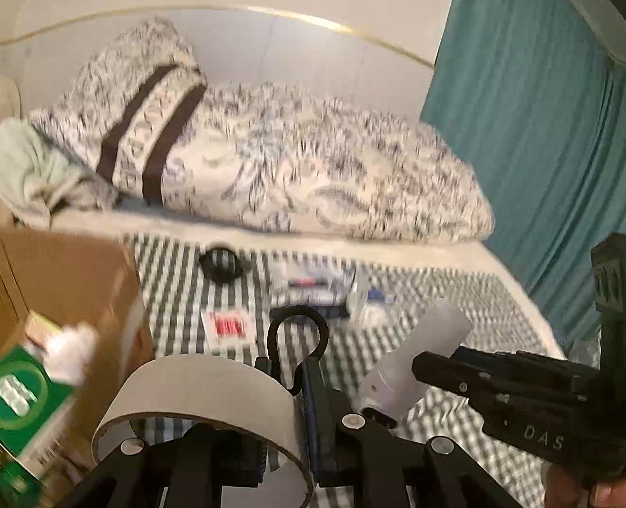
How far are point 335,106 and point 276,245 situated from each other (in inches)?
18.27

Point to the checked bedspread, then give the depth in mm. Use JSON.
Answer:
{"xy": [462, 299], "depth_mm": 533}

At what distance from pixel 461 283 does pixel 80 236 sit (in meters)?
0.65

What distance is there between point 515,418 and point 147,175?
53.3 centimetres

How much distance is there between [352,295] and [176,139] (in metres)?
0.38

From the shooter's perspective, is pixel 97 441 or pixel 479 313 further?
pixel 479 313

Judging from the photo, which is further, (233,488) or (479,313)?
(479,313)

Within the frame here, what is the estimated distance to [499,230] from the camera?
1.71m

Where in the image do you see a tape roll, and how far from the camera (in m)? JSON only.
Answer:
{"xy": [208, 386], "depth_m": 0.080}

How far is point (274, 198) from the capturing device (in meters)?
0.51

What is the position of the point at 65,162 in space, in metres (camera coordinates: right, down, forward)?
(-0.479, -0.206, 0.410)

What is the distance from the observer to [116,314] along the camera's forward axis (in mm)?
160

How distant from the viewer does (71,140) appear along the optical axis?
0.37 m

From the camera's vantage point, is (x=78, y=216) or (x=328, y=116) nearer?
(x=78, y=216)

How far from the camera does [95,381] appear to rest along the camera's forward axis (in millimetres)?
123

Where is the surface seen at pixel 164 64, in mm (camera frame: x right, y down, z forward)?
(-293, -416, 467)

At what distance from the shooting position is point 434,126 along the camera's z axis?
126.4 cm

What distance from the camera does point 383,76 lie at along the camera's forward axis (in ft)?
3.60

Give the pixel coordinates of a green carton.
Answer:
(17,395)

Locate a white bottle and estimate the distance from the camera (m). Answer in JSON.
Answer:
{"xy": [401, 369], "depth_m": 0.172}

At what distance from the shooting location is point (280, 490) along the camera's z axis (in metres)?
0.09
